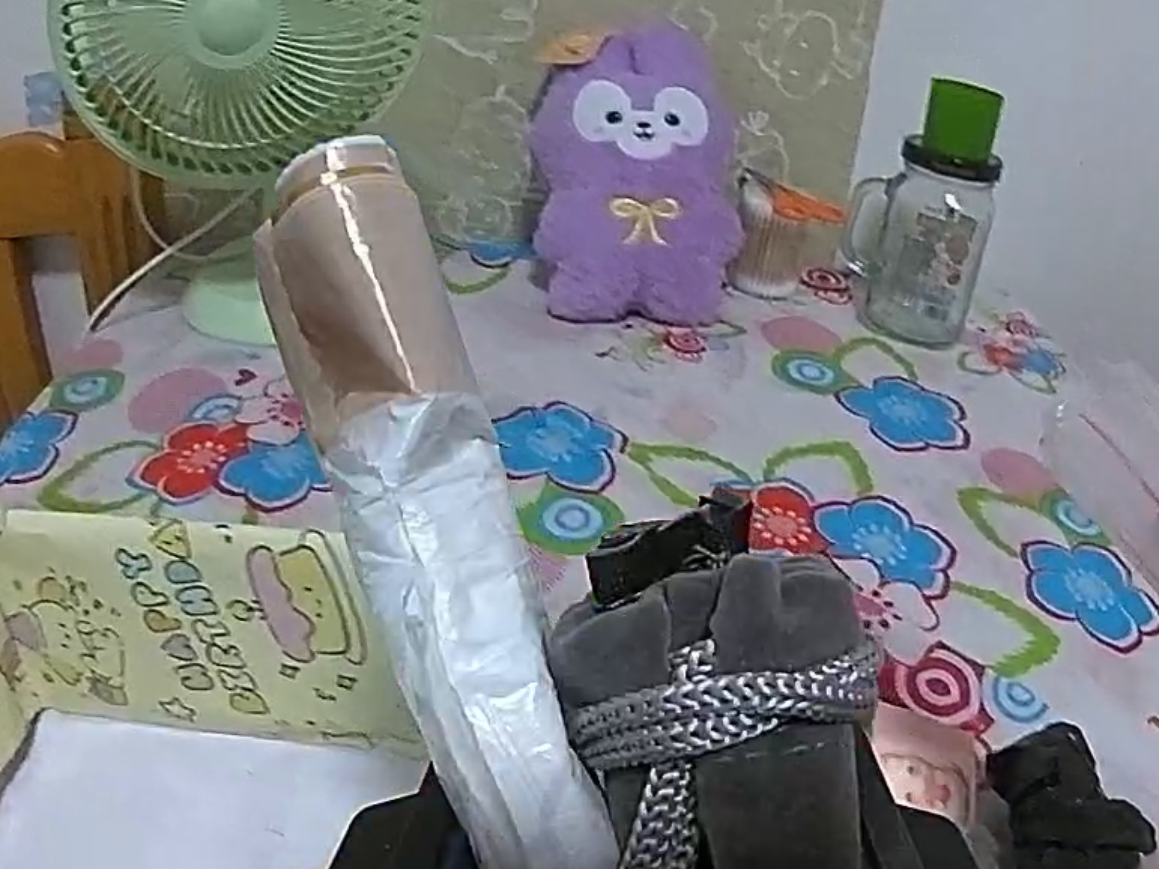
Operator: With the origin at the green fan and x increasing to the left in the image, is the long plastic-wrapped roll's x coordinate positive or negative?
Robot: negative
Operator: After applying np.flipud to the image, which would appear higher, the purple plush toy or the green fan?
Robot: the purple plush toy
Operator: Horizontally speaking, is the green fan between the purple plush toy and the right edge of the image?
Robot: no
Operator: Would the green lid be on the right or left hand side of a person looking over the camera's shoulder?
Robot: right
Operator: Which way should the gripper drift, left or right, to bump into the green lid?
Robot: right
